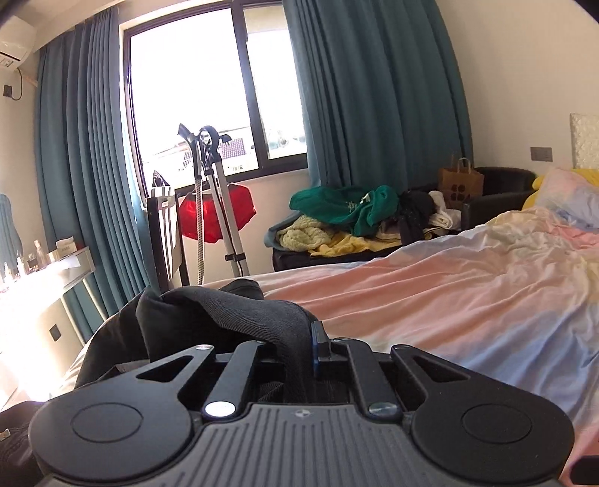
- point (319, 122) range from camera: 1.54 metres
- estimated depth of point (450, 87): 1.65 metres
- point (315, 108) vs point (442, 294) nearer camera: point (442, 294)
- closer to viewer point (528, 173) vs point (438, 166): point (528, 173)
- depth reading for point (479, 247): 0.57 metres
